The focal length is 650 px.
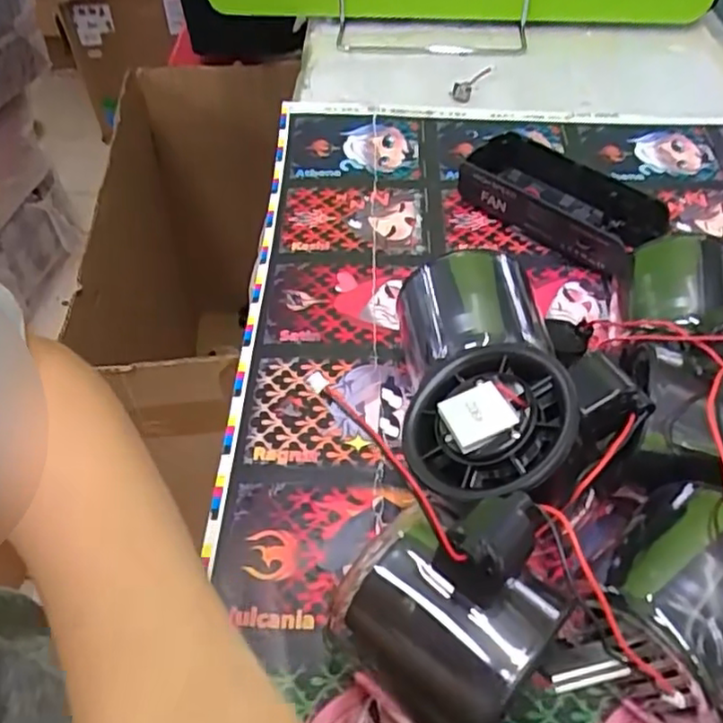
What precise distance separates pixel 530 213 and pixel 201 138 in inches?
35.39

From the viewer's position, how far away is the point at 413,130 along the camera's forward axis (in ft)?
1.340

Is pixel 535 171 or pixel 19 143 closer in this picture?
pixel 535 171

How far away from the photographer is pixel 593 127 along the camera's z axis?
0.415 m

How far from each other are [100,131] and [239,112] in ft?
2.931

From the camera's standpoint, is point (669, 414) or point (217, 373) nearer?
point (669, 414)

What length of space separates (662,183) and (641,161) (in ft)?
0.070

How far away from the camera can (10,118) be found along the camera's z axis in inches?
47.31

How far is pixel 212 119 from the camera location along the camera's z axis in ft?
3.464

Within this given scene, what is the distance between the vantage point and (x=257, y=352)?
0.302 m

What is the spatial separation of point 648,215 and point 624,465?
16.7 centimetres

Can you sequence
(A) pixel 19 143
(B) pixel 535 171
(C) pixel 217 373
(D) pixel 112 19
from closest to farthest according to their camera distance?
(B) pixel 535 171, (C) pixel 217 373, (A) pixel 19 143, (D) pixel 112 19

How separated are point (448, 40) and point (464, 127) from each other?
12.8 cm

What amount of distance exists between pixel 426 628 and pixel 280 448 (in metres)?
0.105

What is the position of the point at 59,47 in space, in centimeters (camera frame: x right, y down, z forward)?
(-85.2, -88.5, 182.4)

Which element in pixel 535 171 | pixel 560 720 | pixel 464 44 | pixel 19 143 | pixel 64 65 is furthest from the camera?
pixel 64 65

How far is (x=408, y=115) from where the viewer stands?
1.385 ft

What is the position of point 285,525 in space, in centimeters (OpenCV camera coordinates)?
(-2.9, 6.3, 24.7)

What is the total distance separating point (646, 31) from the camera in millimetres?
502

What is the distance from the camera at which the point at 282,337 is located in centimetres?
30.9

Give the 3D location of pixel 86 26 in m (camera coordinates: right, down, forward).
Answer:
(-0.700, -0.853, 1.645)

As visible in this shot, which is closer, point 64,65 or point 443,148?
point 443,148

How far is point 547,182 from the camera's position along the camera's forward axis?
0.370 metres
